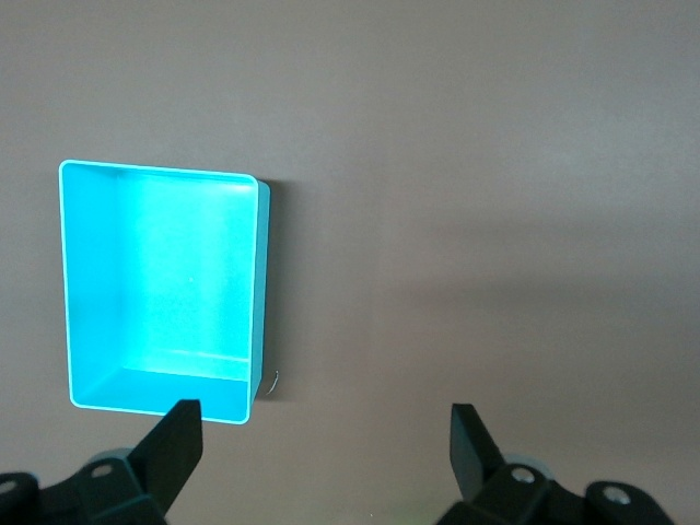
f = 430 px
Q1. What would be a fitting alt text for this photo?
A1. An empty bright blue bin on a plain grey surface, with two black gripper fingers at the bottom edge.

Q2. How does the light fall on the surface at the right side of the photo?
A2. It falls unevenly, with soft bright patches and blurry darker bands.

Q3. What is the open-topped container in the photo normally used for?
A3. It is normally used for holding or storing small items.

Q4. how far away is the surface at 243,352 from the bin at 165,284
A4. 15.3 centimetres

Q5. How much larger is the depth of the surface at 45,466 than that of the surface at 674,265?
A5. 9.5 centimetres

